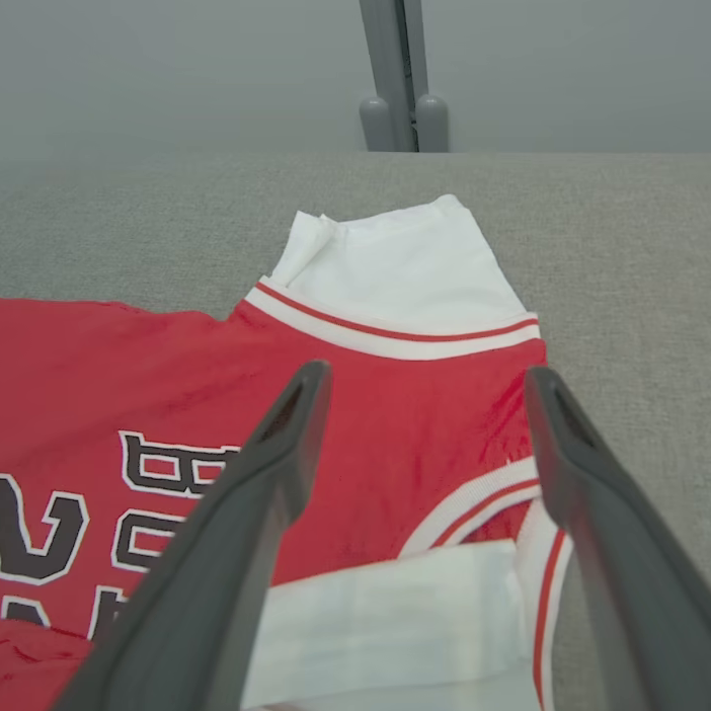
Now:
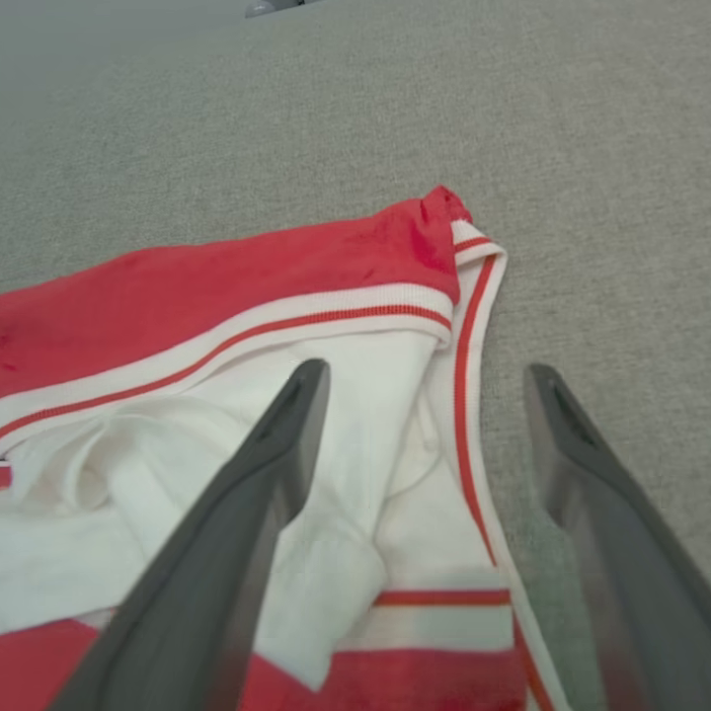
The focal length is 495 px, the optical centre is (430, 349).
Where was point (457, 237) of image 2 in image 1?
hidden
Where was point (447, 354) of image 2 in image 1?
[536, 572]
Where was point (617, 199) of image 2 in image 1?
[684, 456]
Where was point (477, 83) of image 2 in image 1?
[584, 309]
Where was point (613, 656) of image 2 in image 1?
on the gripper
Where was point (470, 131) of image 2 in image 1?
[573, 357]
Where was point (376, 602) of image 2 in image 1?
out of view
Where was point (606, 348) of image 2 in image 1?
hidden
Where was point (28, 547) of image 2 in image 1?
hidden
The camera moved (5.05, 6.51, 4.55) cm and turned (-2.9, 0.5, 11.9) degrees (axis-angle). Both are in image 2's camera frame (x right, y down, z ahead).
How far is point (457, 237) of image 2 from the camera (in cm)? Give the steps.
Same point in image 1: hidden, so can't triangulate
Estimated depth ≈ 16.1 cm
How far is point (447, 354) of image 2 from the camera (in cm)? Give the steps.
Same point in image 1: (536, 572)
Lens distortion: small
Without the rotation = (536, 572) rotated by (2.9, -0.5, -11.9) degrees = (570, 517)
Parallax in y = 517 - 354 = 163 px
Pixels from centre = 517 - 349 = 168 px
Depth = (focal length × move down - pixels from centre × move ahead) / parallax = (495 × 6.51 - 168 × 4.55) / 163 = (3222.45 - 764.4) / 163 = 2458.05 / 163 = 15.1 cm
